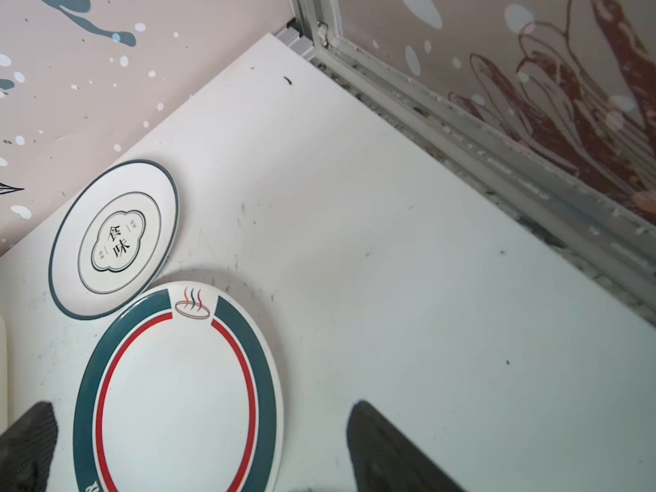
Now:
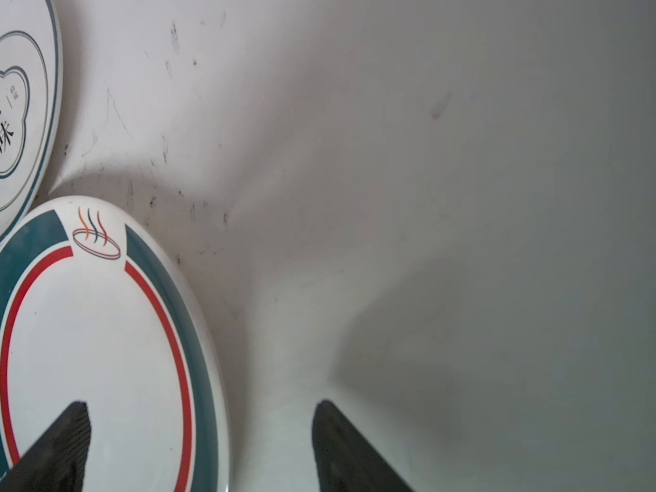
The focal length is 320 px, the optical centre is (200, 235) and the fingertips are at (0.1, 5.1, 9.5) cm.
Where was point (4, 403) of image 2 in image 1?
[98, 429]
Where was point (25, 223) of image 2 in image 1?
[144, 296]
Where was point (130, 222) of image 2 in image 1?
[223, 295]
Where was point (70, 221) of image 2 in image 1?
[176, 296]
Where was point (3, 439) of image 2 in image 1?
[95, 457]
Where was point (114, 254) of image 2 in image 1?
[204, 315]
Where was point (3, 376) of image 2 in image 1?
[100, 407]
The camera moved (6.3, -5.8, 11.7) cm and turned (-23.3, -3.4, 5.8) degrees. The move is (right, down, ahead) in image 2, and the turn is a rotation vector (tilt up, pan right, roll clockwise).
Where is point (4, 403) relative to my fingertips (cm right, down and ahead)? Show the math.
Same point in image 1: (98, 429)
Lens distortion: small
Without the rotation = (98, 429) rotated by (23.3, 3.4, -5.8) degrees = (142, 285)
Parallax in x = 142 - 4 = 138 px
Pixels from centre = 142 - 200 = -58 px
Depth = (focal length * move right - pixels from centre * move ahead) / parallax = (320 * 6.3 - (-58) * 11.7) / 138 = (2016 - (-678.6)) / 138 = 2694.6 / 138 = 19.5 cm
Right of the camera: about -12.0 cm
Down from the camera: about 9.7 cm
From the fingertips = (right, down, depth) - fingertips = (-12.0, 9.7, 19.5) - (0.1, 5.1, 9.5) = (-12.1, 4.6, 10.0) cm
Between the fingers? no
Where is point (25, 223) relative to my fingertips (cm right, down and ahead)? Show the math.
Same point in image 1: (144, 296)
Lens distortion: small
Without the rotation = (144, 296) rotated by (23.3, 3.4, -5.8) degrees = (163, 169)
Parallax in x = 163 - 25 = 138 px
Pixels from centre = 163 - 200 = -37 px
Depth = (focal length * move right - pixels from centre * move ahead) / parallax = (320 * 6.3 - (-37) * 11.7) / 138 = (2016 - (-432.9)) / 138 = 2448.9 / 138 = 17.7 cm
Right of the camera = (x - centre x) * depth / focal length = (25 - 200) * 17.7 / 320 = -9.7 cm
Down from the camera = (y - centre y) * depth / focal length = (223 - 235) * 17.7 / 320 = -0.7 cm
From the fingertips = (right, down, depth) - fingertips = (-9.7, -0.7, 17.7) - (0.1, 5.1, 9.5) = (-9.8, -5.8, 8.2) cm
Between the fingers? no
